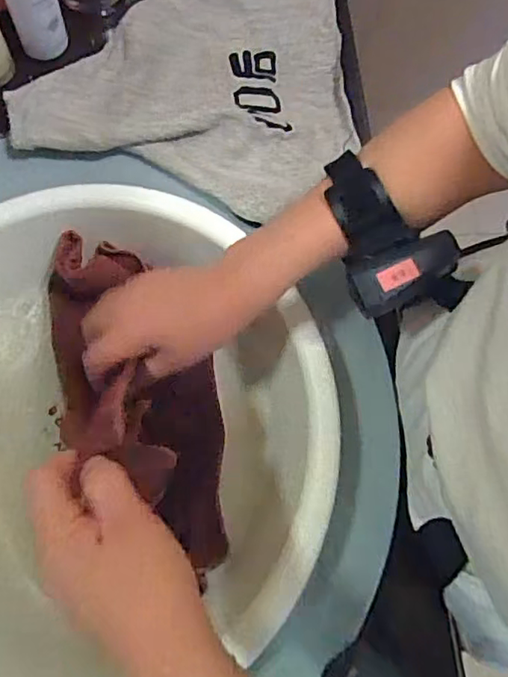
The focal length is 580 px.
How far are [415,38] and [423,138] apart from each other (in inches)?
22.68

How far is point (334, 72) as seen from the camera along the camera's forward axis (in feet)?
1.795

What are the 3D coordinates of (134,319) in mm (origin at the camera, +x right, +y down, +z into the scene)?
(-81, -16, 394)

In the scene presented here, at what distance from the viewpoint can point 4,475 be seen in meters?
0.533

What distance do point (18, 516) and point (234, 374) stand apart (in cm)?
22.1

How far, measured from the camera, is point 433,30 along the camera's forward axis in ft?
2.632

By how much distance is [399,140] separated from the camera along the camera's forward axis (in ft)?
1.178

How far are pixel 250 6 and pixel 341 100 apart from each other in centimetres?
13.9

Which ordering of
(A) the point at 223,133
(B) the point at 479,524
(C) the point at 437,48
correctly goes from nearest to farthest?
(B) the point at 479,524, (A) the point at 223,133, (C) the point at 437,48

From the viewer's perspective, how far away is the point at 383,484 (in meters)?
0.490

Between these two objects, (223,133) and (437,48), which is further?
(437,48)

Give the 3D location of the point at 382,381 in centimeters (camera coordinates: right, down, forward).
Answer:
(10.0, 2.7, 49.2)

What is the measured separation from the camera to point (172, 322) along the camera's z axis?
0.392 meters

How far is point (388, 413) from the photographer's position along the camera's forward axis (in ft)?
1.616

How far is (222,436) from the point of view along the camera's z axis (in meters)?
0.548

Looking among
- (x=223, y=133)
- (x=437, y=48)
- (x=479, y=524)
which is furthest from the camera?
(x=437, y=48)

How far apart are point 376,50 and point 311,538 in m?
0.709

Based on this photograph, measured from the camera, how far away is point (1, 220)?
18.61 inches

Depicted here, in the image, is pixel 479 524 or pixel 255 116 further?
pixel 255 116

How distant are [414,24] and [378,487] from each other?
654 millimetres

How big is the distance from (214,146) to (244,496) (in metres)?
0.301

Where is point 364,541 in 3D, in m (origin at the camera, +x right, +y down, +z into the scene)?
(0.079, 0.142, 0.483)
